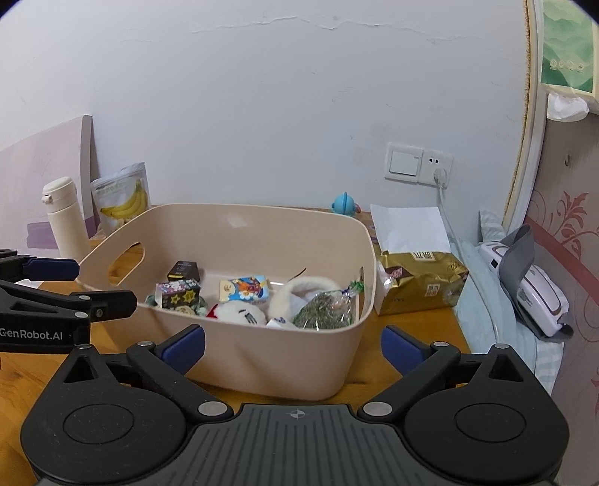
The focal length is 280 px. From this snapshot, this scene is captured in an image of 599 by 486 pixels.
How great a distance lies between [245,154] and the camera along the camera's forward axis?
60.8 centimetres

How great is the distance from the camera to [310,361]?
0.196m

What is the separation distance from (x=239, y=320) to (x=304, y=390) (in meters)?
0.093

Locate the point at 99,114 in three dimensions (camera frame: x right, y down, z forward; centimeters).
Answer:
(-53.8, -40.2, 53.4)

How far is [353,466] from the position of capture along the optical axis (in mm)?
40

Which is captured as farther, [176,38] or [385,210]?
[176,38]

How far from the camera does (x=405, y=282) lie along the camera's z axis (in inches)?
12.80

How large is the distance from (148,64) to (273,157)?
41.0cm

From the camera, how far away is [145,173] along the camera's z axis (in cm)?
49.0

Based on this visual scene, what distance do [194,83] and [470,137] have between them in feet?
2.192

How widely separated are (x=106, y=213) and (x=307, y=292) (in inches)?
16.43

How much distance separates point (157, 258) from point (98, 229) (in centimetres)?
35.4

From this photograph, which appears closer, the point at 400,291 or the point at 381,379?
the point at 381,379

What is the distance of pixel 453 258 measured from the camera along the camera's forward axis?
1.175ft

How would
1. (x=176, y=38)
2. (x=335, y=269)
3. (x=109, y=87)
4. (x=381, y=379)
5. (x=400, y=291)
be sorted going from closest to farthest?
(x=381, y=379), (x=400, y=291), (x=335, y=269), (x=176, y=38), (x=109, y=87)

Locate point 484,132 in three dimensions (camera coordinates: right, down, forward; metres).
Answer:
(0.467, -0.326, 0.527)

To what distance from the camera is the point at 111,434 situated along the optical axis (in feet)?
0.131

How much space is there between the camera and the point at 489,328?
350mm

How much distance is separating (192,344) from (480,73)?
76.5cm

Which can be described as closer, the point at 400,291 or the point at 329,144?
the point at 400,291

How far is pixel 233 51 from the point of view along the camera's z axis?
18.61 inches

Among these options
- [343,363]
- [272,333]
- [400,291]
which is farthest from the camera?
[400,291]

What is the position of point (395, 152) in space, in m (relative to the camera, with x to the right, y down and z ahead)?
(0.225, -0.255, 0.583)
